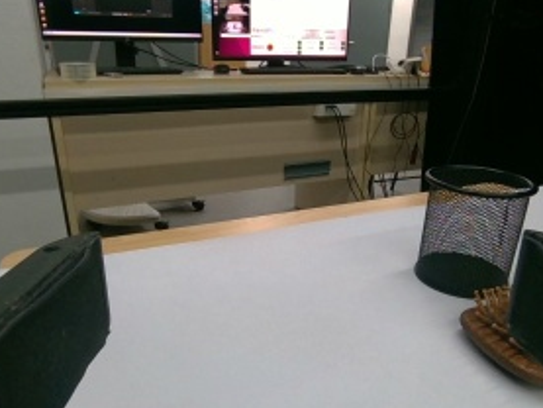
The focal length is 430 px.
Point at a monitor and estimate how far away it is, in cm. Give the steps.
Pixel: (279, 24)
Opposite edges: (212, 26), (347, 26)
Span in pixels = 347 - 212 = 135 px
Physical span ≈ 59.9 cm
Depth = focal length · physical span / span in pixels = 430 · 59.9 / 135 = 190.8 cm
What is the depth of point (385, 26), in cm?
473.8
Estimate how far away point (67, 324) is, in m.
0.073
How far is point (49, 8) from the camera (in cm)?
153.4
